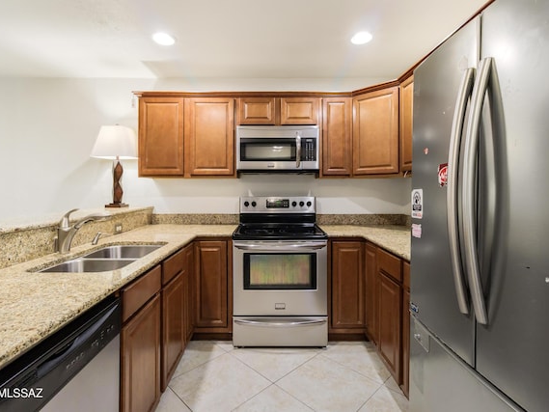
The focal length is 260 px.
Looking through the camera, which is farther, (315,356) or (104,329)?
(315,356)

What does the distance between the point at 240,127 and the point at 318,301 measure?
1.71 meters

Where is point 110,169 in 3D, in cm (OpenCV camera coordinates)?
(-183, -41, 283)

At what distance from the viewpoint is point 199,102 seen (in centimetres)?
250

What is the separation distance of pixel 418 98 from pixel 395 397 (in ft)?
5.71

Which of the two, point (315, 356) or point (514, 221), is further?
point (315, 356)

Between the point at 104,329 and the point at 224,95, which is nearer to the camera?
the point at 104,329

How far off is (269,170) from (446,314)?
1.81 metres

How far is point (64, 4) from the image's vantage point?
1.75 m

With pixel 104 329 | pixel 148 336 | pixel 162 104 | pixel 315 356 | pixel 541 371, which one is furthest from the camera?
pixel 162 104

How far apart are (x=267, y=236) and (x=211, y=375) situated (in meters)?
1.06

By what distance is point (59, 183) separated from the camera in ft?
9.22

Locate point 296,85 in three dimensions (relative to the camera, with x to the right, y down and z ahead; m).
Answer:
(0.24, -1.32, 2.85)

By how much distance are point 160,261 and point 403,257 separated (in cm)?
141

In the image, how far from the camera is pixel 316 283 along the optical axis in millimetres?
2156

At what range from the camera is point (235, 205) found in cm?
284

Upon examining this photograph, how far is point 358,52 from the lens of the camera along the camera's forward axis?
7.75 feet

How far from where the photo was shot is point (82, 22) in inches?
76.1

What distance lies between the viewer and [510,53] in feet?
2.35

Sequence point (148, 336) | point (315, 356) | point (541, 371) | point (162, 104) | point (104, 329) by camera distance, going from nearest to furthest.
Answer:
point (541, 371) < point (104, 329) < point (148, 336) < point (315, 356) < point (162, 104)

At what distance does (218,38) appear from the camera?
2108 mm

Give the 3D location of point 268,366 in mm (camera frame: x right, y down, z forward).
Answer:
(-46, 1183, 1912)

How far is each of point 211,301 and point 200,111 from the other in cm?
177
